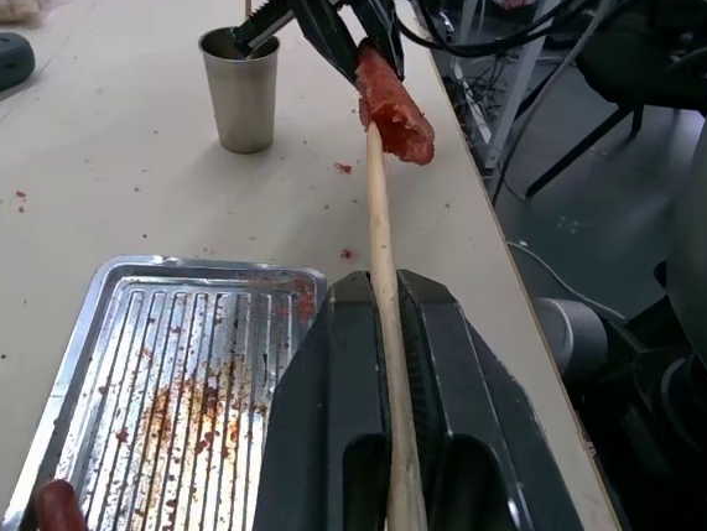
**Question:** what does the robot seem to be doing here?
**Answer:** it looks like it's putting a reddish, meat-like piece onto a wooden stick or taking it off.

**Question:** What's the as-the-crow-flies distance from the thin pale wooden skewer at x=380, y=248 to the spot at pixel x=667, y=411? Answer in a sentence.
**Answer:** The thin pale wooden skewer at x=380, y=248 and the spot at pixel x=667, y=411 sit about 33.2 cm from each other.

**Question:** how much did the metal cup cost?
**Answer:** can't tell from the photo

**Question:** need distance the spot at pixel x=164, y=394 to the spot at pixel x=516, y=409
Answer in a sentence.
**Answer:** Measured in 3D, the distance from the spot at pixel x=164, y=394 to the spot at pixel x=516, y=409 is 22.3 cm.

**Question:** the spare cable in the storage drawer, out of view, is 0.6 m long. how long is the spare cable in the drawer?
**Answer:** 0.6 m

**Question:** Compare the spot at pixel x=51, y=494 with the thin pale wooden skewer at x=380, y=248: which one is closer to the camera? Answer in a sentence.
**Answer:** When the spot at pixel x=51, y=494 and the thin pale wooden skewer at x=380, y=248 are compared by distance to the camera, the closer is the thin pale wooden skewer at x=380, y=248.

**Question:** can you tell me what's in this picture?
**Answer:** a black gripper holds a wooden stick toward a piece of reddish, meat-like stuff held by another black gripper, over a pale table with a metal cup and a messy ridged metal tray.

